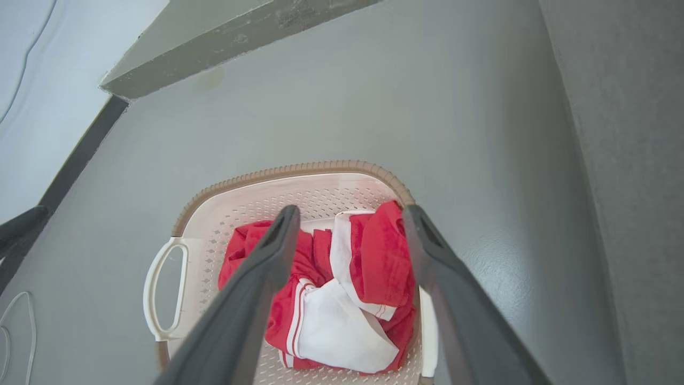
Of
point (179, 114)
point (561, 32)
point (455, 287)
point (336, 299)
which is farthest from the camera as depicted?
point (179, 114)

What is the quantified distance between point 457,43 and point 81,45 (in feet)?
2.751

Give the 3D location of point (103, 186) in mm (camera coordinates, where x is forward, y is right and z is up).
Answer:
(668, -633, 10)

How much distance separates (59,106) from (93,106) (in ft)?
0.238

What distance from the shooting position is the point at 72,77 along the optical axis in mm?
613

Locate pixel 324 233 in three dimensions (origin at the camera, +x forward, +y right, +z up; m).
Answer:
(0.340, -0.024, -0.056)

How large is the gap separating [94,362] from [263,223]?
1.785 ft

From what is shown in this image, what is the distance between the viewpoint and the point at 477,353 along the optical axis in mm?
54

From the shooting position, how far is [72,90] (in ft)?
2.061

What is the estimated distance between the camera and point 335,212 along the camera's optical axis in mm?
341

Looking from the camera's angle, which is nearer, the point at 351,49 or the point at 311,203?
the point at 311,203

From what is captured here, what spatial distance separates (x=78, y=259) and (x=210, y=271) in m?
0.585

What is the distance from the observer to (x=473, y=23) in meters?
0.377

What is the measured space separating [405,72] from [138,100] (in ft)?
2.441

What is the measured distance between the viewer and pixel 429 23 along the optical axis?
1.334ft

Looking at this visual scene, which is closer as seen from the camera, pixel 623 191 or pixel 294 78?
pixel 623 191

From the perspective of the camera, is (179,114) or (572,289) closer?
(572,289)

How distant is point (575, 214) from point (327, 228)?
0.280 meters

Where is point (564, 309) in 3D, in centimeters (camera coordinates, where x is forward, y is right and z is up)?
(25.1, 22.2, -11.9)

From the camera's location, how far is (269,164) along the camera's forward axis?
1.505 ft

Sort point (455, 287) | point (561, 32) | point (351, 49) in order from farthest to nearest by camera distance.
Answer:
point (351, 49), point (561, 32), point (455, 287)

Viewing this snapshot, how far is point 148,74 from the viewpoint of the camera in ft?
2.073

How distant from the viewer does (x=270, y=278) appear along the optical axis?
3.17 inches
